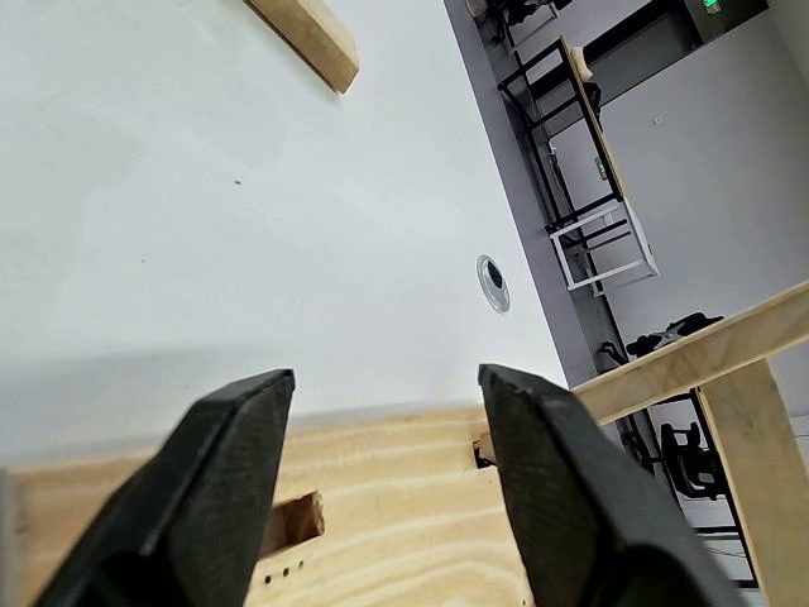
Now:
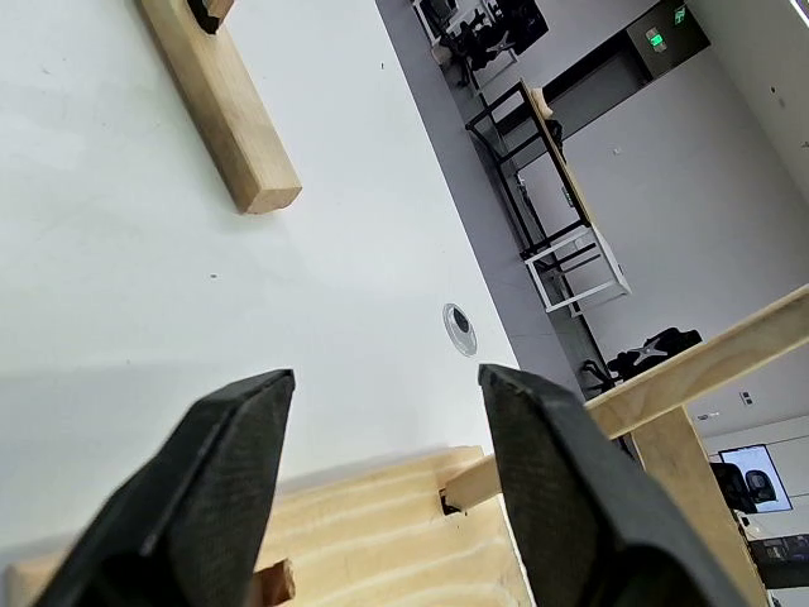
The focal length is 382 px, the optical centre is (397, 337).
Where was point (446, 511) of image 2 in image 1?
[480, 464]
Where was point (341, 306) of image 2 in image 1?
[374, 242]
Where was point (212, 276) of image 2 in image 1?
[238, 182]
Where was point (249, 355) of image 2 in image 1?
[277, 280]
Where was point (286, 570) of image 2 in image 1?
[315, 504]
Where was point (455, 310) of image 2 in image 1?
[489, 263]
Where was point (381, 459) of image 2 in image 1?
[411, 406]
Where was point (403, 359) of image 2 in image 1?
[436, 307]
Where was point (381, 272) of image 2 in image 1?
[416, 212]
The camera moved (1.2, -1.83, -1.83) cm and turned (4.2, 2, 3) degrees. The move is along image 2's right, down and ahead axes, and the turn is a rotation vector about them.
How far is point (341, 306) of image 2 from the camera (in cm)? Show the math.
In image 1: (374, 242)
Lens distortion: small
With the camera's turn undone = (374, 242) rotated by (-4.2, -2, -3) degrees = (357, 273)
Parallax in y = 273 - 306 = -33 px
Pixels from centre = 273 - 337 = -64 px
Depth = (focal length * move down - pixels from centre * move ahead) / parallax = (382 * (-1.83) - (-64) * (-1.83)) / (-33) = (-699.06 - 117.12) / (-33) = -816.18 / (-33) = 24.7 cm
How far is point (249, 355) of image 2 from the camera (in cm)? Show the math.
In image 1: (277, 280)
Lens distortion: small
With the camera's turn undone = (277, 280) rotated by (-4.2, -2, -3) degrees = (261, 315)
Parallax in y = 315 - 355 = -40 px
Pixels from centre = 315 - 337 = -22 px
Depth = (focal length * move down - pixels from centre * move ahead) / parallax = (382 * (-1.83) - (-22) * (-1.83)) / (-40) = (-699.06 - 40.26) / (-40) = -739.32 / (-40) = 18.5 cm
